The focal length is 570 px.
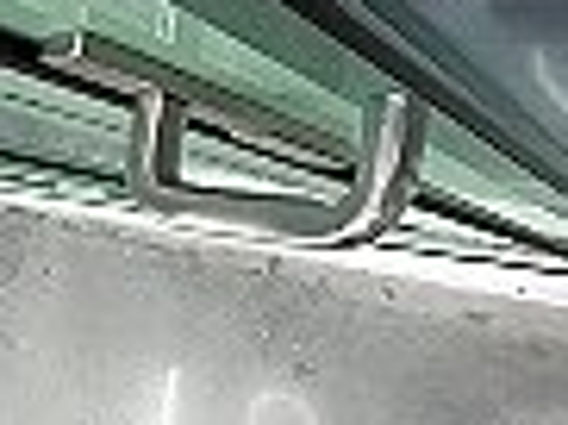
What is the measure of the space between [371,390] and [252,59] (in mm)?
1244

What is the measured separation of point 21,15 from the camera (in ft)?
0.67

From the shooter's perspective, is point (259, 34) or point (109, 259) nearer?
point (259, 34)

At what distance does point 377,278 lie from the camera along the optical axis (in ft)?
4.52

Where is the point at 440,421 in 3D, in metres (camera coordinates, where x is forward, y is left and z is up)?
(1.238, -0.328, -0.444)

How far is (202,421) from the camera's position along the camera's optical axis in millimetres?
1655

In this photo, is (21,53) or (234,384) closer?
(21,53)

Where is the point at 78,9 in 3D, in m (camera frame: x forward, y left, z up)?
(0.191, 0.072, 0.071)

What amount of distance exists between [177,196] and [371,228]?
0.09m

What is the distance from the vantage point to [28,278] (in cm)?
239.4

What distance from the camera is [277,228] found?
0.644 ft

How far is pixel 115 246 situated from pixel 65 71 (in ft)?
6.21

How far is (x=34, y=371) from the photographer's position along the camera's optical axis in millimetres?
2250

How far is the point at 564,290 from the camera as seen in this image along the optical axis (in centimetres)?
113.2

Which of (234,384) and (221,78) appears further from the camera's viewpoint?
(234,384)

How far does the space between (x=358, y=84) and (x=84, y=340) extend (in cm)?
205.5

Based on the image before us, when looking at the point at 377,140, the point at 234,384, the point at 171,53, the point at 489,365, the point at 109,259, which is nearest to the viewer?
the point at 377,140

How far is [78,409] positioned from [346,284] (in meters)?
1.21

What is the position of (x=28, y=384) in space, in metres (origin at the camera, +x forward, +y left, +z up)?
(2.261, 1.044, -0.701)

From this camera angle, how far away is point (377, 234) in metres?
0.18

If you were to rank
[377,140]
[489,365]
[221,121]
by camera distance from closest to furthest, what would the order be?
[377,140]
[221,121]
[489,365]

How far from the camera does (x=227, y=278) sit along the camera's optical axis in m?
1.68

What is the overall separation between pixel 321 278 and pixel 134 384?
81.4cm
